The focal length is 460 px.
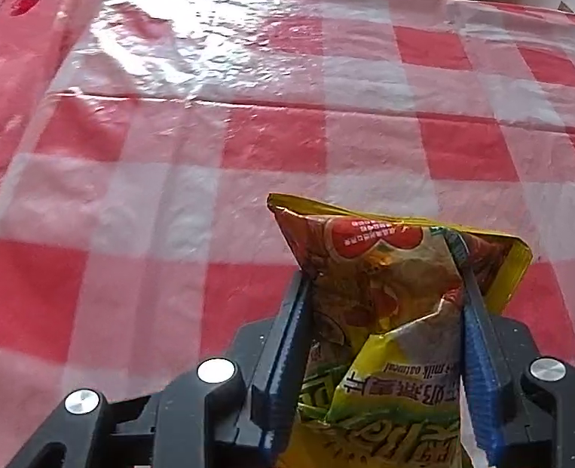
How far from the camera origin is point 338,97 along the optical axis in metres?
0.27

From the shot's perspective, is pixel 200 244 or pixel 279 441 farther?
pixel 200 244

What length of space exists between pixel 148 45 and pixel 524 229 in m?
0.27

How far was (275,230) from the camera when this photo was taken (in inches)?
8.50

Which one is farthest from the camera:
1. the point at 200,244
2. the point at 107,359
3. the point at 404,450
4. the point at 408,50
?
the point at 408,50

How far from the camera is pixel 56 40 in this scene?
336 mm

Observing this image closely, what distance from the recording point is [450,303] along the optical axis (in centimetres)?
10.0

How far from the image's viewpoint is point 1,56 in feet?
1.50

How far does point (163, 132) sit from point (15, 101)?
0.915ft

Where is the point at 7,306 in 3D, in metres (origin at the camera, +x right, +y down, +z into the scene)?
(-0.129, 0.037, 0.182)

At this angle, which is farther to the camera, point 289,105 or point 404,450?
point 289,105

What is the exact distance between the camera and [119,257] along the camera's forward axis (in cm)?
20.2

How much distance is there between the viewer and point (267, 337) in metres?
0.10

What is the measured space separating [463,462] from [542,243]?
0.15 metres

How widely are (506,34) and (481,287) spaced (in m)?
0.32

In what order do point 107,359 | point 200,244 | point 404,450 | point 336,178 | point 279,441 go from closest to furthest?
point 279,441 → point 404,450 → point 107,359 → point 200,244 → point 336,178

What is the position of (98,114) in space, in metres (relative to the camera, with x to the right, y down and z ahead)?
(-0.115, -0.066, 0.253)

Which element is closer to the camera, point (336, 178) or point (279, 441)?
point (279, 441)

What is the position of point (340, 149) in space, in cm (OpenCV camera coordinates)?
(2.9, -4.6, 24.9)

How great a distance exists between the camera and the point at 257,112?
0.861 feet

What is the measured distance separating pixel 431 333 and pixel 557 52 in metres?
0.36

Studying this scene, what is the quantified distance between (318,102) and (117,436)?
9.13 inches

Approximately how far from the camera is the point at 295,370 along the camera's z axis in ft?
0.31
